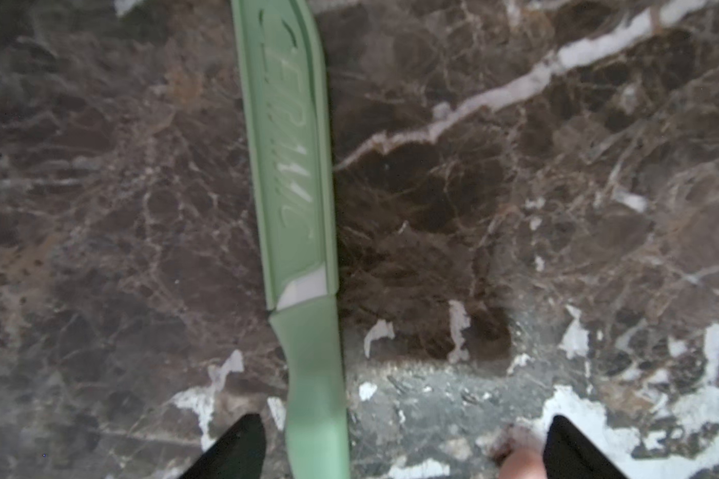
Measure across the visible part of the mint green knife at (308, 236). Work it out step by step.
Real size ≈ 1.9 cm
Opposite edges: (260, 242), (335, 234)
Apparent size = √((335 - 260)² + (242 - 234)²) = 75 px
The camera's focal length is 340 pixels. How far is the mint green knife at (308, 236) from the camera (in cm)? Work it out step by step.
Depth = focal length × real size / apparent size = 340 × 1.9 / 75 = 8.6 cm
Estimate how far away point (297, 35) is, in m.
0.082
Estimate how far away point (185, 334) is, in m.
0.102
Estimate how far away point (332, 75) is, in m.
0.085
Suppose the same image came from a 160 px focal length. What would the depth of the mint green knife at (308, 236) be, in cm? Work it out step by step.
Depth = focal length × real size / apparent size = 160 × 1.9 / 75 = 4.1 cm
